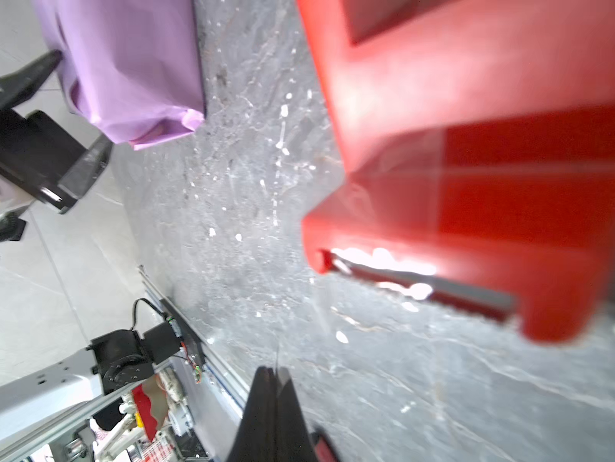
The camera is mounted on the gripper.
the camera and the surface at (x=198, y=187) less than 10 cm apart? nope
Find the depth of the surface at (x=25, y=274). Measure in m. approx. 0.519 m
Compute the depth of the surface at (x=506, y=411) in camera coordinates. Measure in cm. approx. 11.3 cm
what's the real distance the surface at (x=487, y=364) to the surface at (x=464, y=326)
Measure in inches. approx. 0.6 in
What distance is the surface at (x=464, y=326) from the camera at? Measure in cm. approx. 11.4 cm
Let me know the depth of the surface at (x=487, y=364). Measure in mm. approx. 113 mm
